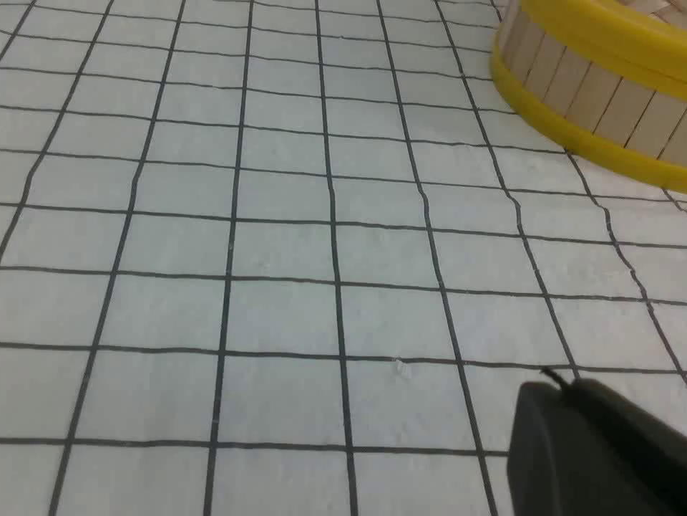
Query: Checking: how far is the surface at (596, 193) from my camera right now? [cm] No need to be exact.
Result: 37 centimetres.
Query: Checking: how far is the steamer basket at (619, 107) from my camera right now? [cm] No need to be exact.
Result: 37 centimetres.
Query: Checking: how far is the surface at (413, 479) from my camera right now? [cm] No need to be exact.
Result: 23 centimetres.
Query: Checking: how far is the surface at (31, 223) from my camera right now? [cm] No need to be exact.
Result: 29 centimetres.
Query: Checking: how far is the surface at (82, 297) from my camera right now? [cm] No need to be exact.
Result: 26 centimetres.
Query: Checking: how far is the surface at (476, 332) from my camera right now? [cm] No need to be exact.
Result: 28 centimetres.
